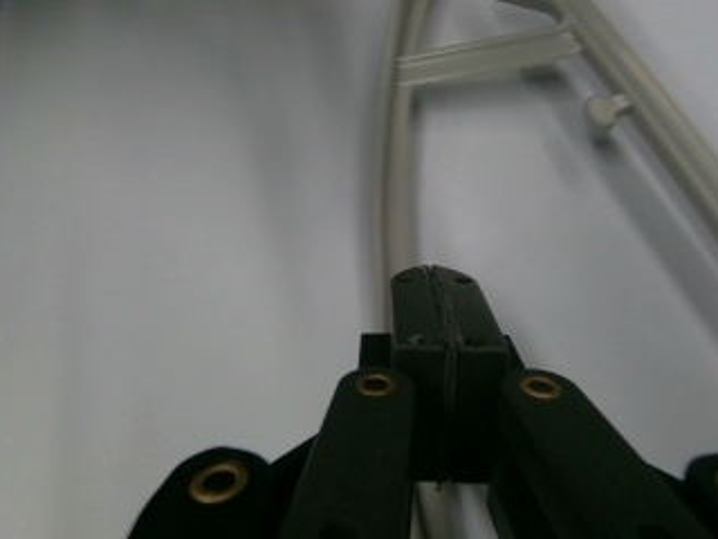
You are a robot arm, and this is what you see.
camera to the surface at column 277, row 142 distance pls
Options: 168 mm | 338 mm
168 mm
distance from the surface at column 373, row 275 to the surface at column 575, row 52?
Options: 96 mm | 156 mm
96 mm
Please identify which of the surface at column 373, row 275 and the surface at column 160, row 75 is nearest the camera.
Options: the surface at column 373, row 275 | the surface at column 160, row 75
the surface at column 373, row 275
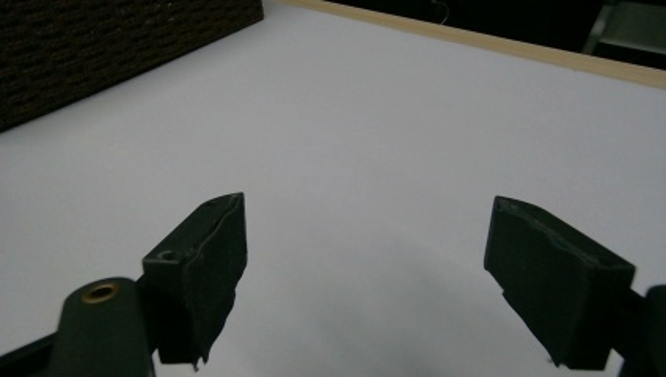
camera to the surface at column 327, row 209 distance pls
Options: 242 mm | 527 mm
242 mm
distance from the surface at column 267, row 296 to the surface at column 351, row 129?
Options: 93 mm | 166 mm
166 mm
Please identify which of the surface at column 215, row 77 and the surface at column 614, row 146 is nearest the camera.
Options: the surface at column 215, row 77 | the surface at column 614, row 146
the surface at column 614, row 146
